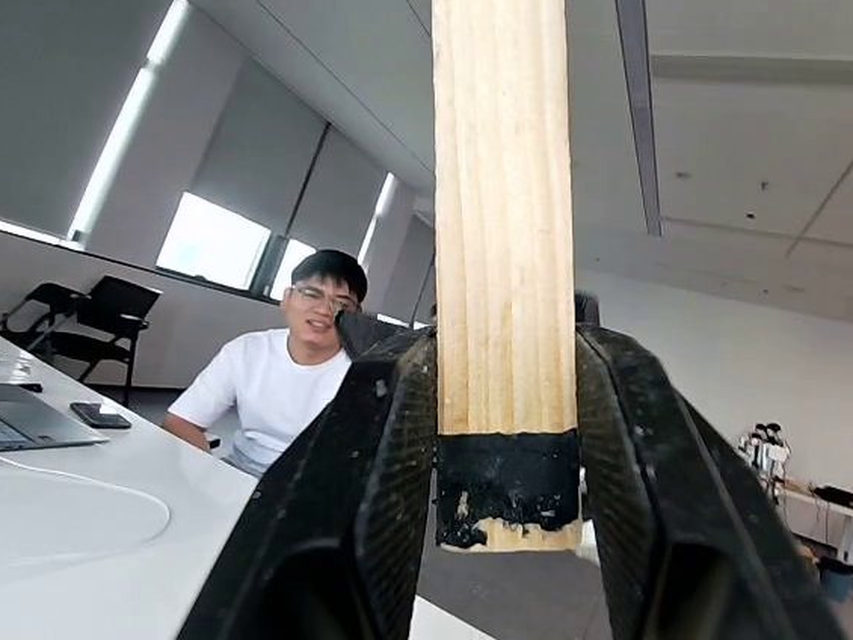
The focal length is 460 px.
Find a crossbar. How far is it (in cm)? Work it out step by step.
Location: (501, 142)
Opposite edges: (436, 234), (570, 231)
Size in the image = √((570 - 436)² + (234 - 231)²) = 134 px
Actual size ≈ 2.7 cm
Depth = focal length · actual size / size in the image = 460 · 2.7 / 134 = 9.3 cm
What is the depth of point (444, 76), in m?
0.096
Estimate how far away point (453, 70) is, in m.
0.096
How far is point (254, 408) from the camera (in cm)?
111.0
